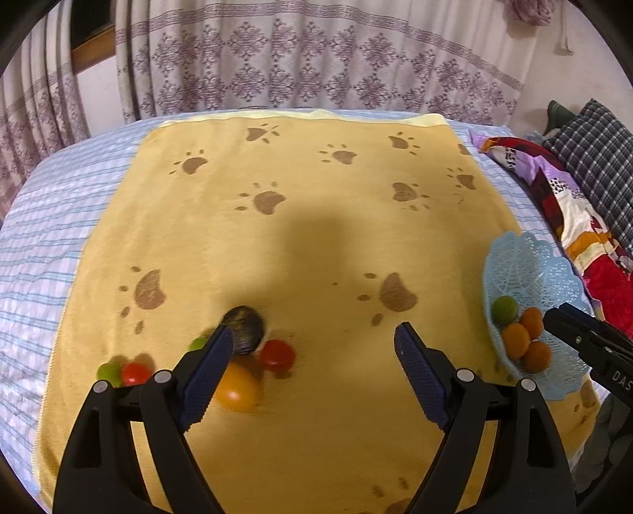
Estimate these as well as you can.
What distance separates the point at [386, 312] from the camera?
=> 0.223 m.
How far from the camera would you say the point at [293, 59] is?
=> 0.541 m.
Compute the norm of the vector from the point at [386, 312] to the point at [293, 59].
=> 0.736 m.
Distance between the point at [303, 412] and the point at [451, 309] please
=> 0.179 m.
